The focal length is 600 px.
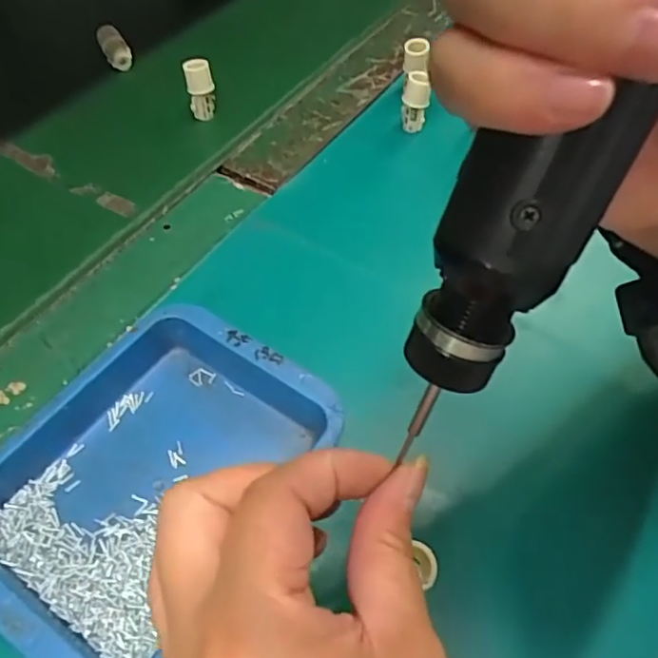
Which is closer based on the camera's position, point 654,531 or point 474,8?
point 474,8

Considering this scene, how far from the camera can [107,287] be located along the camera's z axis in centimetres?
34.8

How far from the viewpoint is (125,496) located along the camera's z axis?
276 mm

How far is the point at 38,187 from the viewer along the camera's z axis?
1.379 ft

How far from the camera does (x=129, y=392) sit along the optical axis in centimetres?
30.6

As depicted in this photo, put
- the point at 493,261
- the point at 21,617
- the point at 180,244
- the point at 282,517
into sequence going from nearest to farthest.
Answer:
the point at 493,261
the point at 282,517
the point at 21,617
the point at 180,244

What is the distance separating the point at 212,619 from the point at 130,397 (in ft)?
0.603

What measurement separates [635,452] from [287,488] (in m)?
0.193

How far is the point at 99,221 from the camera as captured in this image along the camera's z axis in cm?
40.9

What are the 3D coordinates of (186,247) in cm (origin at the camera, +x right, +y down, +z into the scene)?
(-8.8, -5.1, 37.5)

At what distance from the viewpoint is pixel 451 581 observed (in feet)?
0.883

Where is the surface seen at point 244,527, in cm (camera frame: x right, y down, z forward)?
(-2.1, 5.0, 15.3)

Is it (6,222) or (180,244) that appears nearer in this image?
(180,244)

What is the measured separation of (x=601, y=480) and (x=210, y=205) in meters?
0.281

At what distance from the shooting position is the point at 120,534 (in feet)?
0.869

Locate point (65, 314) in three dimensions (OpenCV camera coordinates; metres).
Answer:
(-0.147, -0.008, 0.335)

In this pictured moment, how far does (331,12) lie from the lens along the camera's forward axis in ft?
2.139

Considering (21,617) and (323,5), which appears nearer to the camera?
(21,617)

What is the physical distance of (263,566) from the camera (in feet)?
0.472

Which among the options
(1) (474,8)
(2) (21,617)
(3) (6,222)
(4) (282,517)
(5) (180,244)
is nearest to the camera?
(1) (474,8)

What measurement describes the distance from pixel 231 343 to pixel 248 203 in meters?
0.133

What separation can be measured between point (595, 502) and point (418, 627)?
0.499 feet

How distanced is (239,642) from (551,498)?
7.50 inches
